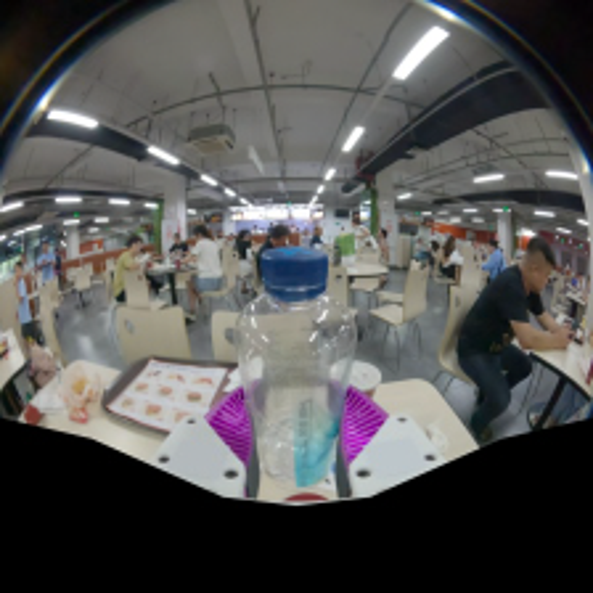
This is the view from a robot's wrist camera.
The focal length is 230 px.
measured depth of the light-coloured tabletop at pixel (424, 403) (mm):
475
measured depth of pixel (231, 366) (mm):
649
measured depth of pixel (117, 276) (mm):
2314
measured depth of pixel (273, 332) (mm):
80
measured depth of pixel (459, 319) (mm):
1143
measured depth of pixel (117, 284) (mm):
2331
